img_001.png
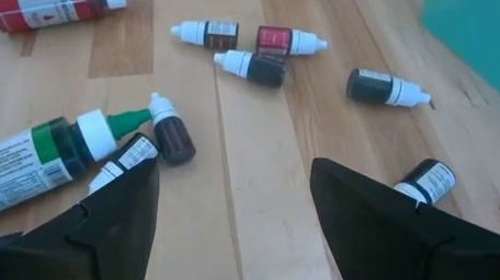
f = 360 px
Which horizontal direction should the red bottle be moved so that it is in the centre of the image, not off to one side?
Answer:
right
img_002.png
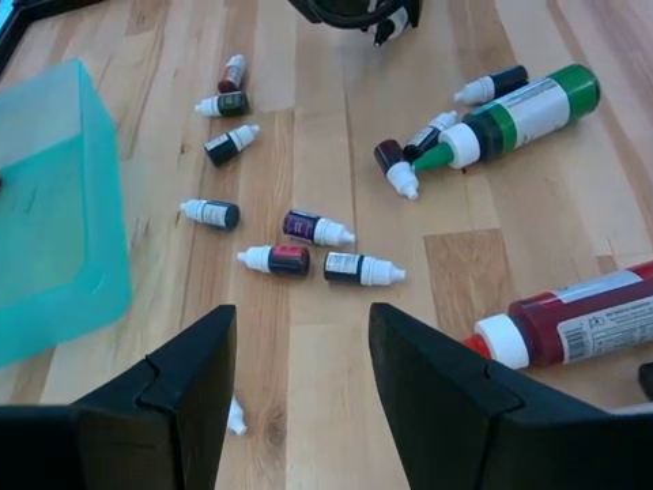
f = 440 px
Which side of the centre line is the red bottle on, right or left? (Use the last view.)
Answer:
right
